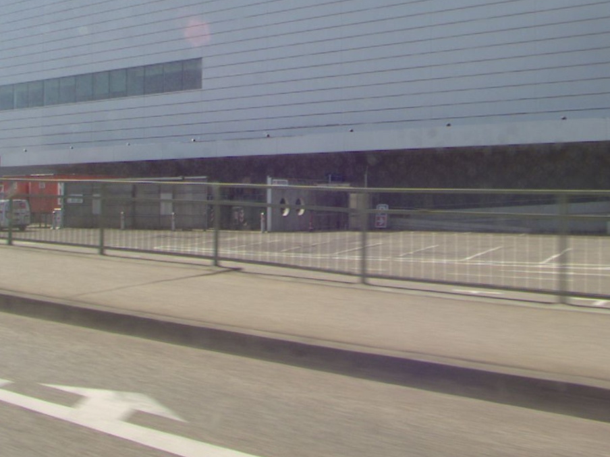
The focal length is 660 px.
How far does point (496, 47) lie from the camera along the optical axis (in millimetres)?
40759

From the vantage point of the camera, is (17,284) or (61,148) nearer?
(17,284)

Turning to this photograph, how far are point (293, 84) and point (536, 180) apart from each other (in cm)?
1869

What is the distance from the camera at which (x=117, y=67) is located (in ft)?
189

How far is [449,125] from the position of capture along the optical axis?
42.5 meters

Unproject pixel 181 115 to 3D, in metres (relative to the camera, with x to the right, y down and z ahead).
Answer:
(-10.17, -8.97, 54.08)

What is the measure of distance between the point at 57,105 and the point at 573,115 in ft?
149

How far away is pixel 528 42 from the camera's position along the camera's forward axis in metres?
39.8

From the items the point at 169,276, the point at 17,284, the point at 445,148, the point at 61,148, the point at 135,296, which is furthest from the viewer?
the point at 61,148

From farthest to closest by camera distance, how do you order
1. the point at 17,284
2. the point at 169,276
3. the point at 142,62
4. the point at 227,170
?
the point at 142,62 → the point at 227,170 → the point at 169,276 → the point at 17,284

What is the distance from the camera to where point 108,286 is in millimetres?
8292

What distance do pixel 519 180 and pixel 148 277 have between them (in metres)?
35.8

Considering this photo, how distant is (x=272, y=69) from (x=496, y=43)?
16.8 metres

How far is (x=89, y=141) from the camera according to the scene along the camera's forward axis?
59647 millimetres

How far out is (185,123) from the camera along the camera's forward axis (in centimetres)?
5384

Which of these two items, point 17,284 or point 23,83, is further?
point 23,83

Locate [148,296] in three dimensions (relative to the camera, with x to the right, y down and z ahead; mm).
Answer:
(-1784, 737, 7658)

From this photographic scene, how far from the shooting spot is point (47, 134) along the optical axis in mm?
62435

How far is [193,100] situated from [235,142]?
10202 millimetres

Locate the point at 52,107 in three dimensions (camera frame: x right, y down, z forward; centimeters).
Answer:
(-2373, -1099, 6204)

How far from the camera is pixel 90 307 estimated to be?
23.2 ft

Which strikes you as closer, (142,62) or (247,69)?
(247,69)

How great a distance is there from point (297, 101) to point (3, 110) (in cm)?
3429
